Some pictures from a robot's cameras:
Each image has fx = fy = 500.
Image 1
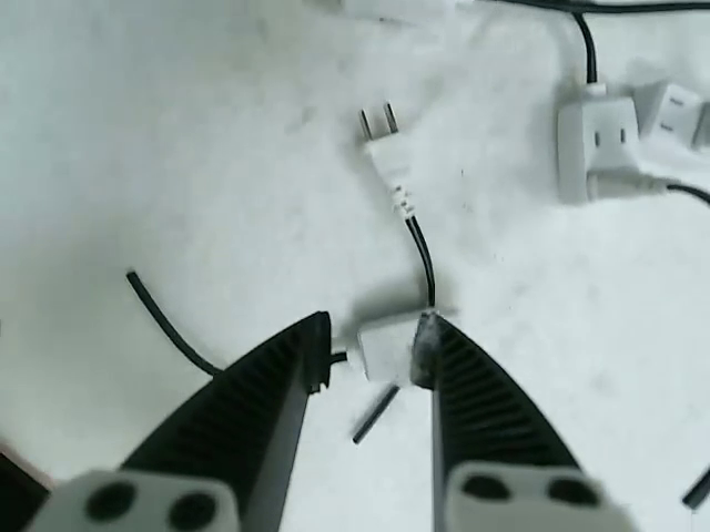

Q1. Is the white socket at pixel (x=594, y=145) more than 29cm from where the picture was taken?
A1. No

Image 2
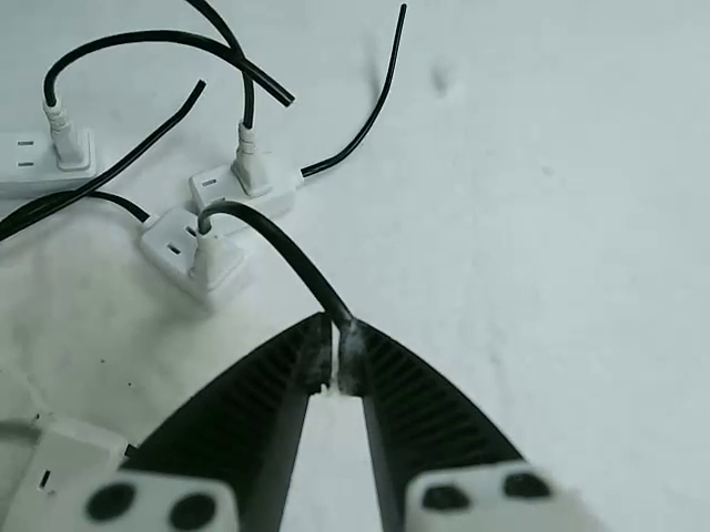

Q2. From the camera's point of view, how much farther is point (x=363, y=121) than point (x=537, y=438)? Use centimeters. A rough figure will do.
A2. ~6cm

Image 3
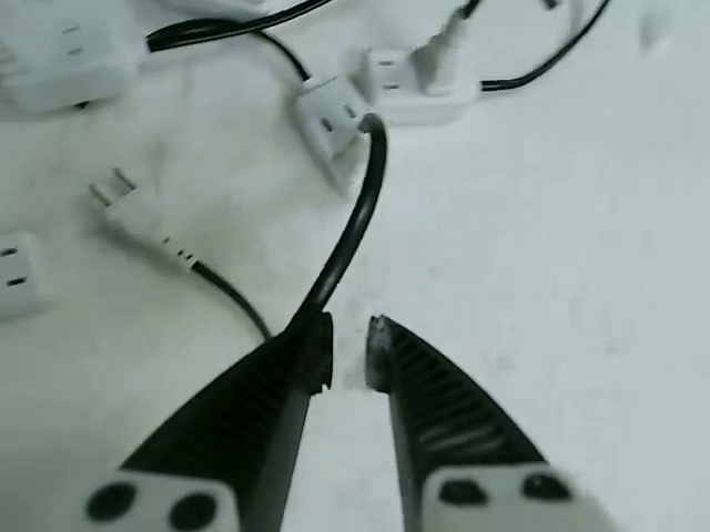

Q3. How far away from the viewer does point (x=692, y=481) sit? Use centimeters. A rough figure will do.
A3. ~23cm

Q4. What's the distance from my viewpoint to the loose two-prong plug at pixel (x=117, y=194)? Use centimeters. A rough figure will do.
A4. ~21cm

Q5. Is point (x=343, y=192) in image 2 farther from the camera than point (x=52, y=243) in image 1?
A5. Yes

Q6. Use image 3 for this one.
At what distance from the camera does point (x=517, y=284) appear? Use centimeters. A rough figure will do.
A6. ~23cm

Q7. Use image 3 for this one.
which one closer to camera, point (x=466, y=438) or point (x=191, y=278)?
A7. Point (x=466, y=438)

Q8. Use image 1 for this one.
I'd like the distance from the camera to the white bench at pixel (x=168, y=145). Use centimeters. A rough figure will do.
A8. ~22cm

